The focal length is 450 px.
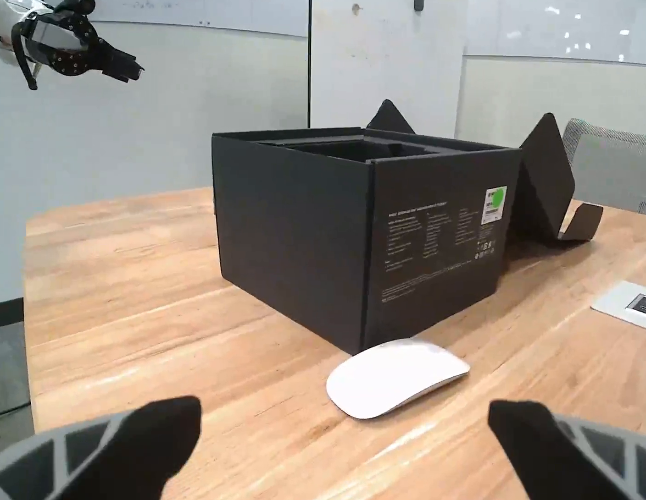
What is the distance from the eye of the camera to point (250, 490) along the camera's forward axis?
0.225m

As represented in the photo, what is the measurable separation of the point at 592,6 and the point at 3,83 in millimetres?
2874

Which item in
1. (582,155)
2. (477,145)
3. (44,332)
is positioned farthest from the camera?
(582,155)

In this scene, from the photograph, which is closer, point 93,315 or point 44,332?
point 44,332

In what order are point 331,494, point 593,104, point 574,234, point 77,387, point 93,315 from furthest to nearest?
point 593,104, point 574,234, point 93,315, point 77,387, point 331,494

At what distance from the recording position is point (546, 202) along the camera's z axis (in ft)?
1.677

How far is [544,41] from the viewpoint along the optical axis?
2.471 m

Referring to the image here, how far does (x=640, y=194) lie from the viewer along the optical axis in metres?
0.939

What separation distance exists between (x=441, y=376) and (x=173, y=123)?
6.984 ft

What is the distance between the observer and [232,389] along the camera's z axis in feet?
1.011

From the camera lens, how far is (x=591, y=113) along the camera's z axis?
2342mm

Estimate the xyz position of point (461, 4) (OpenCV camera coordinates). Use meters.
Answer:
(0.807, -1.468, 2.563)

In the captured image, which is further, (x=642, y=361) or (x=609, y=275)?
(x=609, y=275)

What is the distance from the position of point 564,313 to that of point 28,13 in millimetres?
765

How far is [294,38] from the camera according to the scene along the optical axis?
2.374 meters

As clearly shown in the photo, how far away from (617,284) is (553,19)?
2531mm

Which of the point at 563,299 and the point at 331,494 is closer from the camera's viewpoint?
the point at 331,494

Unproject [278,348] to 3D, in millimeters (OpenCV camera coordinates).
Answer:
(-38, 79, 362)

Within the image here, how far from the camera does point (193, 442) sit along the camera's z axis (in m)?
0.102

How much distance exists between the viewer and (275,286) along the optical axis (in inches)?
16.42

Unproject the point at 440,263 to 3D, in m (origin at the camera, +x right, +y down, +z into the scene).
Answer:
(0.099, 0.010, 0.376)

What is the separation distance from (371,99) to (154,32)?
111.4cm

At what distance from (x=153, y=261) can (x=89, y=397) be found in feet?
0.877
